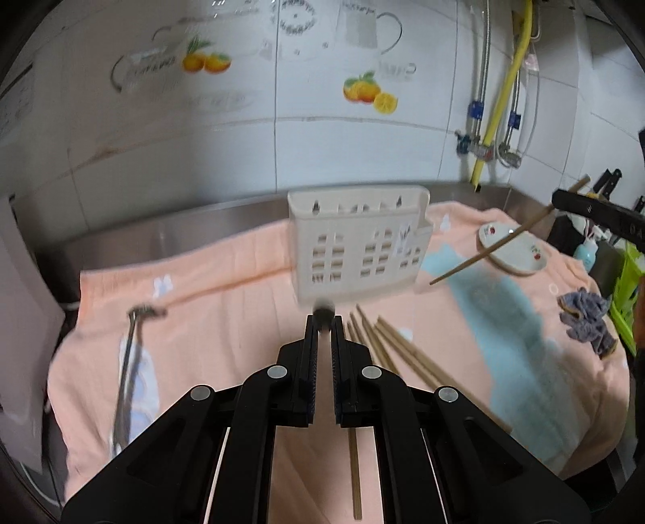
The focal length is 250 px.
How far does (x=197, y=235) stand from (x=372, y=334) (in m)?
0.278

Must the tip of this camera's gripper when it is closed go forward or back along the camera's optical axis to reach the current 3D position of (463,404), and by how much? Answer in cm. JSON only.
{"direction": "back", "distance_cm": 7.6}

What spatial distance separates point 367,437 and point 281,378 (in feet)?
0.627

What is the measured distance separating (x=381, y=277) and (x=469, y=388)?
189 millimetres

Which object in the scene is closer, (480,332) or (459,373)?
(459,373)

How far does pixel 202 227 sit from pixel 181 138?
13.2 cm

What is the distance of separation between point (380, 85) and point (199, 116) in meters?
0.270

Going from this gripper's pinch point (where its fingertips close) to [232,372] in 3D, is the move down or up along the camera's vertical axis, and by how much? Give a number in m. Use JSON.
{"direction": "down", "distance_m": 0.089}

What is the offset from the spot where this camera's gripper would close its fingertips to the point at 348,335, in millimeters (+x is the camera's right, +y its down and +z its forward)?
(29, 58, 167)

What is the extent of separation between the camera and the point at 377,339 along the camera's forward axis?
29.0cm

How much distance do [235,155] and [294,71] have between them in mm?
145

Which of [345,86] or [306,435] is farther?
[345,86]

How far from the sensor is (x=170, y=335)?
26.6 centimetres

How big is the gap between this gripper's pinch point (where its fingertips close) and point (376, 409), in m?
0.069

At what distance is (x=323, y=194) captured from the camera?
299mm

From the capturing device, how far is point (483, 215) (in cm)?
50.1

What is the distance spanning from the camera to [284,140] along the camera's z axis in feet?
1.055

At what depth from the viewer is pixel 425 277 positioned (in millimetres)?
395

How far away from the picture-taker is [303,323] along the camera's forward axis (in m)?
0.309

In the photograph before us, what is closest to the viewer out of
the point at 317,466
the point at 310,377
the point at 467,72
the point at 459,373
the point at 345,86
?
the point at 310,377

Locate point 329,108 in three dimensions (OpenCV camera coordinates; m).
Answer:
(0.006, -0.221, 0.314)

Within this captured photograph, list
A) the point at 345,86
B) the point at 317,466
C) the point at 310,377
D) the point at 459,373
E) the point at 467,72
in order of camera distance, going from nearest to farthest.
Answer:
the point at 310,377
the point at 317,466
the point at 459,373
the point at 345,86
the point at 467,72

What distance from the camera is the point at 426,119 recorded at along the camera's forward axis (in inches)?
14.61

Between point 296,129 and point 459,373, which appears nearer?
point 459,373

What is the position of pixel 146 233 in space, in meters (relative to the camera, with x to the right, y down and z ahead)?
(-0.258, -0.039, 0.291)

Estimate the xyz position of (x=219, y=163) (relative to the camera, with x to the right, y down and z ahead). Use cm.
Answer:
(-14.8, -13.6, 30.7)

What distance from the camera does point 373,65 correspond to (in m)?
0.285
